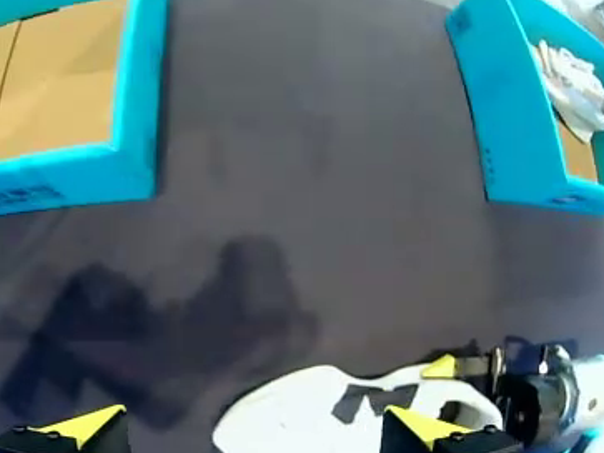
Camera-to-spot at pixel x=366, y=298 range?

37.2 centimeters

Which lies at a shorter distance from the camera: the spot at pixel x=130, y=202 or the shoe at pixel x=343, y=430?

the shoe at pixel x=343, y=430

Depth reading at the spot at pixel x=210, y=45?

36.8 centimeters

What depth would a depth sensor at the camera report for the spot at pixel x=228, y=227?

34.8 centimeters

